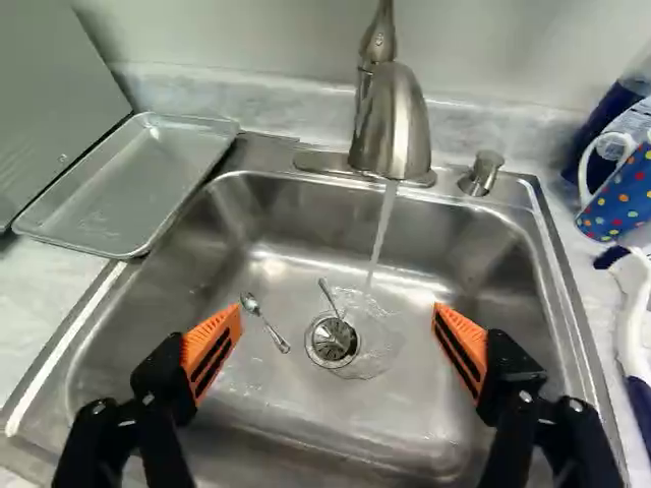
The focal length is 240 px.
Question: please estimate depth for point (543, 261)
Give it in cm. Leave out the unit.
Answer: 34.0

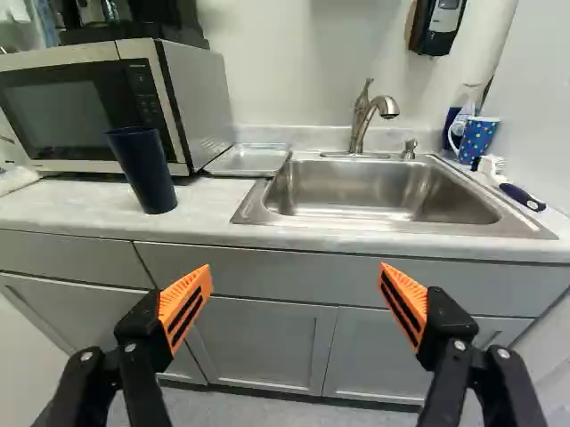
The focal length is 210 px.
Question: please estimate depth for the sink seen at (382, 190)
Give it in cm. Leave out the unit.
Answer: 80.7

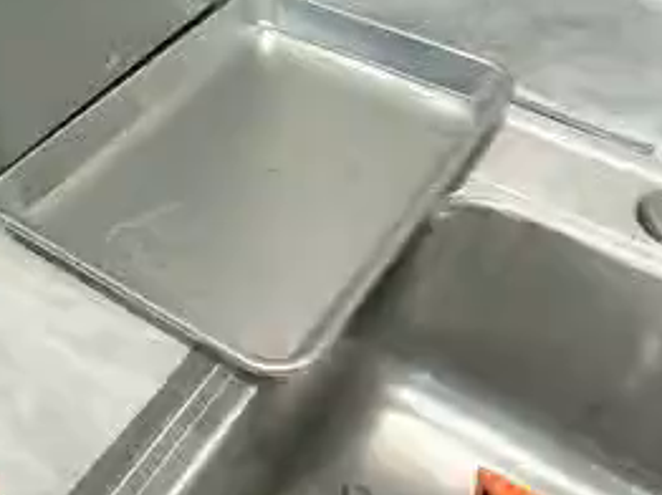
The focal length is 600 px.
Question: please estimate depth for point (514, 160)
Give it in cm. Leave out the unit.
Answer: 47.6

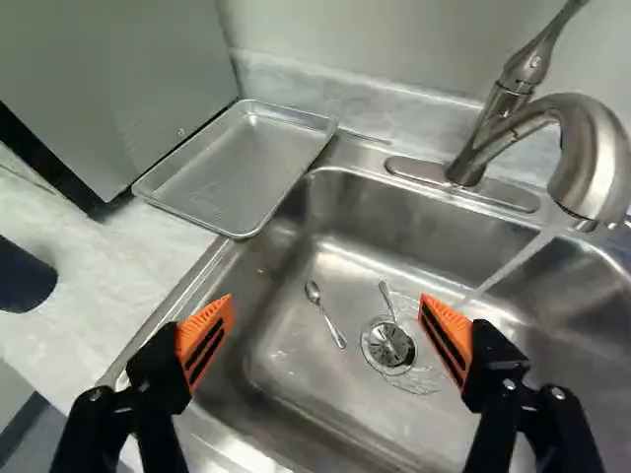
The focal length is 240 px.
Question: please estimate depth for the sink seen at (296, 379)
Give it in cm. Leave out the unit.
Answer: 43.9

